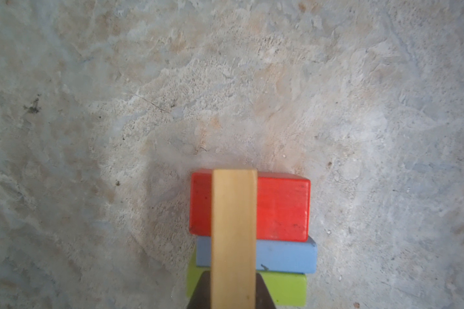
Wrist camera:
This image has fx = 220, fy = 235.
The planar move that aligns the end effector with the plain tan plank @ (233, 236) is 0.3 cm to the right and 3.5 cm up.
